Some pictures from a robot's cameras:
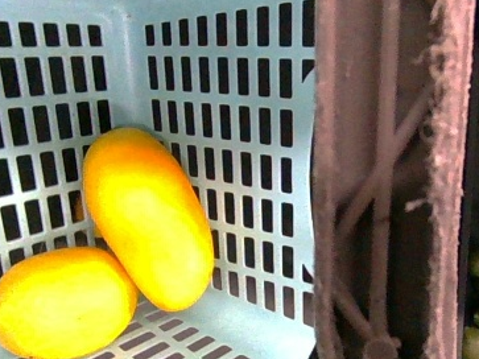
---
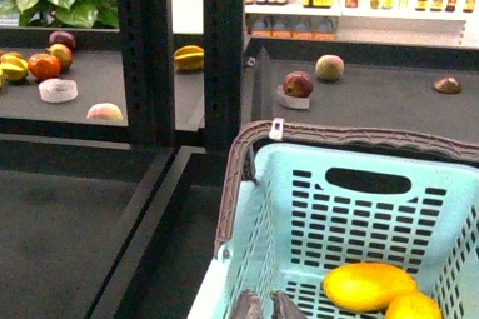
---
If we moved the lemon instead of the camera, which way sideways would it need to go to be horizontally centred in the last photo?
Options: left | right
left
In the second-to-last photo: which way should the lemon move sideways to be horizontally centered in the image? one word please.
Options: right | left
right
